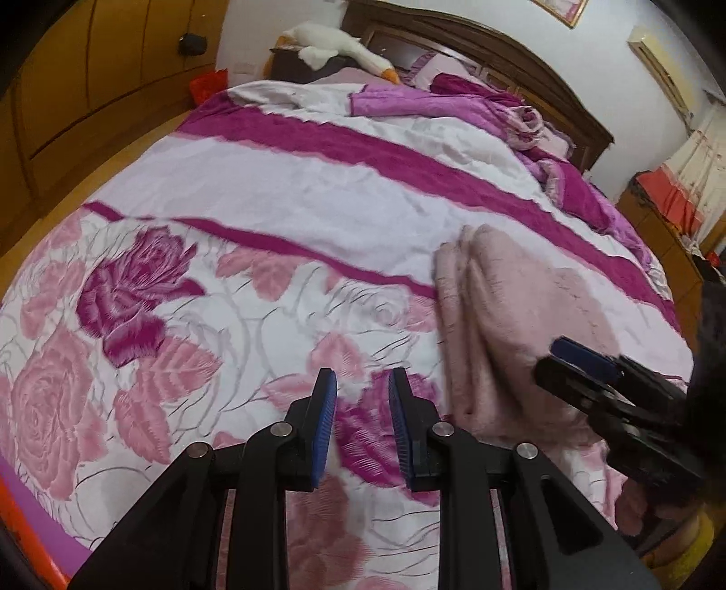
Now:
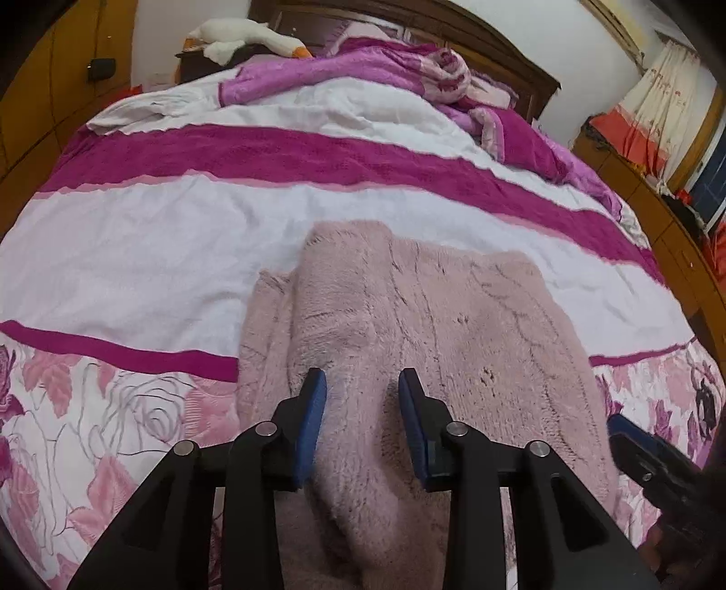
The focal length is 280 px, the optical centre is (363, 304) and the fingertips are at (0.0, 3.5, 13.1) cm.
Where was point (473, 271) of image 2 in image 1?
[549, 273]
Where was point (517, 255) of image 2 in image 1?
[573, 272]
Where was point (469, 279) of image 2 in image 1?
[548, 276]
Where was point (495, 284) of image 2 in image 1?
[563, 281]
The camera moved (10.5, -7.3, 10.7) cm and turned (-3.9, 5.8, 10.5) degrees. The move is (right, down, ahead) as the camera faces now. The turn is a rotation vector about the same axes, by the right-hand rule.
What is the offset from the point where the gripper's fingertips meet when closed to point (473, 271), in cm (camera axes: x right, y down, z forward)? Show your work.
Match in image 1: (549, 273)
Lens distortion: too large to triangulate
Estimated depth: about 18.3 cm
Right of the camera: about 7.7 cm
Down from the camera: about -2.3 cm
Offset = (right, down, depth) - fingertips = (7.7, -2.3, 18.3) - (0.0, 3.5, 13.1) = (7.7, -5.8, 5.2) cm
Would closing now pinch that exact spot? no
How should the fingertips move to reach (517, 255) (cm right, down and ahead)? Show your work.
Match in image 1: (573, 272)
Lens distortion: too large to triangulate
Estimated depth: about 20.2 cm
Right of the camera: about 12.7 cm
Down from the camera: about -4.0 cm
Offset = (right, down, depth) - fingertips = (12.7, -4.0, 20.2) - (0.0, 3.5, 13.1) = (12.7, -7.5, 7.1) cm
Would closing now pinch that exact spot? no
